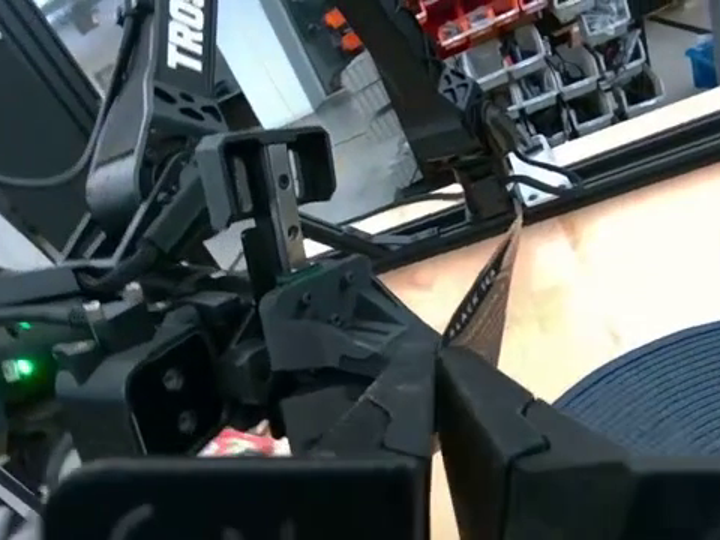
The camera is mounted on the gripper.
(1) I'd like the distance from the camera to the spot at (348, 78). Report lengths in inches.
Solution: about 97.0 inches
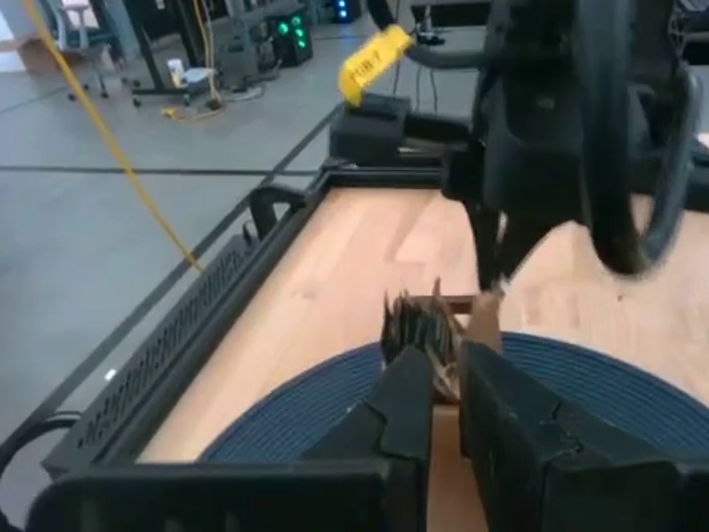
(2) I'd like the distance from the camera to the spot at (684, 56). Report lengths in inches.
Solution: about 30.9 inches
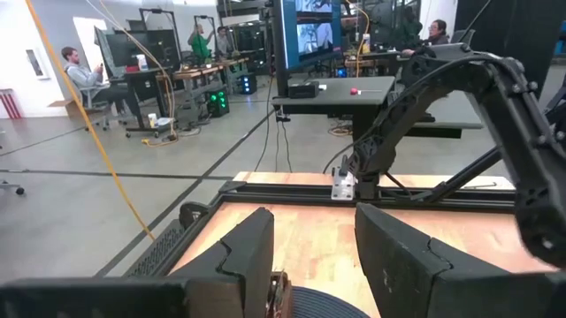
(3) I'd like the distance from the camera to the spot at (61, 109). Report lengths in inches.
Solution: about 211.6 inches
